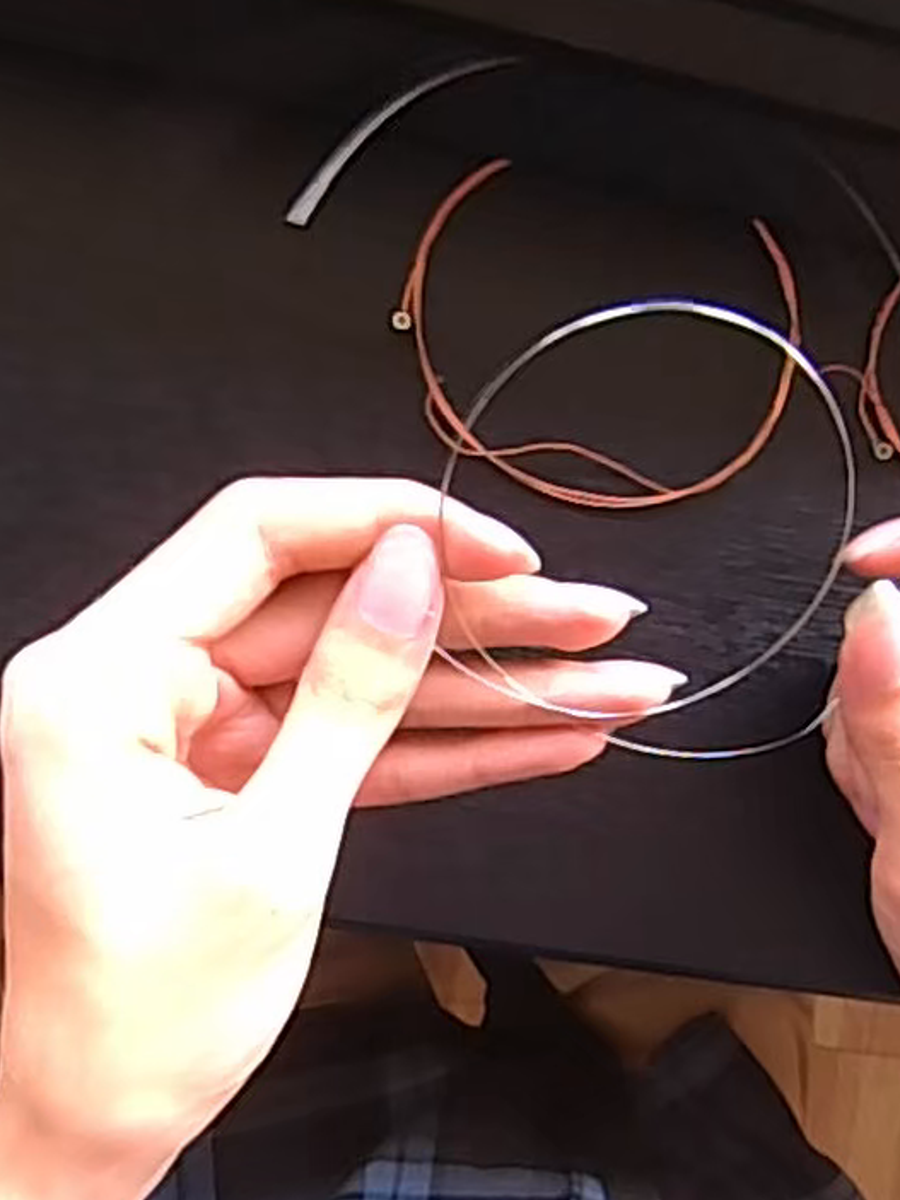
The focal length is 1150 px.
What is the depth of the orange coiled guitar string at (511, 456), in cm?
28.1
